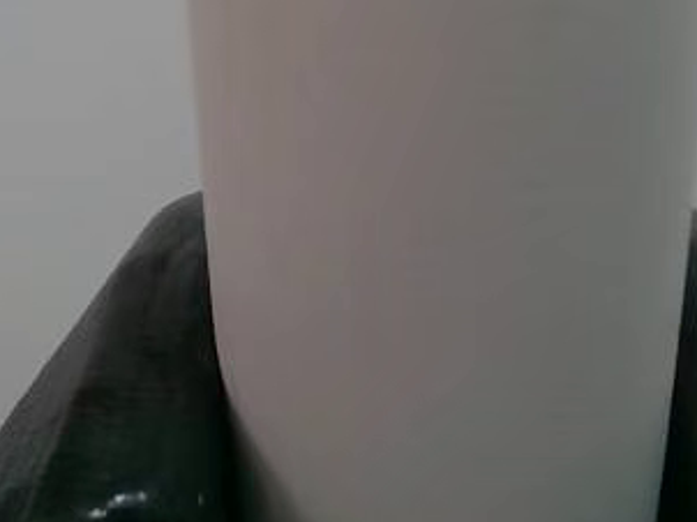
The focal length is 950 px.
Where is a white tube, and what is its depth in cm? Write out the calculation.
Position in the image: (495, 428)
Edges: (204, 175), (691, 175)
Apparent span = 691 - 204 = 487 px
Real span ~ 3.2 cm
Depth = focal length * real span / apparent span = 950 * 3.2 / 487 = 6.2 cm
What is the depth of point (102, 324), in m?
0.07
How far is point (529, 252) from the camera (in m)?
0.06
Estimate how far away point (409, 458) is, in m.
0.06
